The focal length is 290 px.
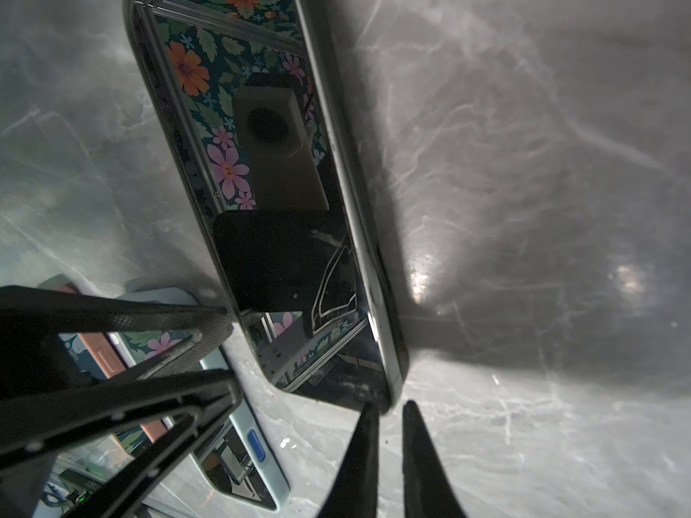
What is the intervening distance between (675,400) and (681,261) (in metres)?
0.042

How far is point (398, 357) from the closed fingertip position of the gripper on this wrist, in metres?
0.020

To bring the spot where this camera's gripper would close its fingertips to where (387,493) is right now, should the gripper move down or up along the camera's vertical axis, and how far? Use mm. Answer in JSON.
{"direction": "down", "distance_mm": 68}

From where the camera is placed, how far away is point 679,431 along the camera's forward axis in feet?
0.242

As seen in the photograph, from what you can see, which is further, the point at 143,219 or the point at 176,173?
the point at 143,219

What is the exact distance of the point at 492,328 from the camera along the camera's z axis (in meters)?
0.091

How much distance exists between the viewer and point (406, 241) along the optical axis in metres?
0.095

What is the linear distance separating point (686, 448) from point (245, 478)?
0.216m

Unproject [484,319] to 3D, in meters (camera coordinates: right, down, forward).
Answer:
(0.047, 0.019, 0.092)

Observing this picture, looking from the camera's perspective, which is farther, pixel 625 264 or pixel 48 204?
pixel 48 204

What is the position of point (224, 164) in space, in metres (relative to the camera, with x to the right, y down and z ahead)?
(-0.043, -0.033, 0.113)

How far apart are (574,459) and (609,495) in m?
0.018

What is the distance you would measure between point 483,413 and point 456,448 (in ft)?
0.080

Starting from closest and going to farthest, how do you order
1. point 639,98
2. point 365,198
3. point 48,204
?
point 639,98 → point 365,198 → point 48,204

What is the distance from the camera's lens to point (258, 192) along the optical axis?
4.31 inches

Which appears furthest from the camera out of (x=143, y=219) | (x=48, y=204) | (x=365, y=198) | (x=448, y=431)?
(x=48, y=204)

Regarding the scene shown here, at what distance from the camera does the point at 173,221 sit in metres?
0.151

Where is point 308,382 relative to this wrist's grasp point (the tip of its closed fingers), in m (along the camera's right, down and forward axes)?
(-0.028, 0.002, 0.036)

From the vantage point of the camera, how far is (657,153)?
56mm

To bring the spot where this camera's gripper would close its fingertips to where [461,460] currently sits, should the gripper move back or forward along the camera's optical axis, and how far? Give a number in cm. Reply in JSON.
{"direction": "forward", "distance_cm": 2.5}

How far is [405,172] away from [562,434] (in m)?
0.100

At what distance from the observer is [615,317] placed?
0.072 meters

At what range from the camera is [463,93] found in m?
0.071

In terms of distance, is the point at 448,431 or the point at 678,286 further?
the point at 448,431

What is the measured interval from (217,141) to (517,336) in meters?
0.121

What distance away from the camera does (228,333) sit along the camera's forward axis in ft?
0.476

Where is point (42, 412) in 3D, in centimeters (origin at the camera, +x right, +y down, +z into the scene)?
(-7.5, 3.6, 8.7)
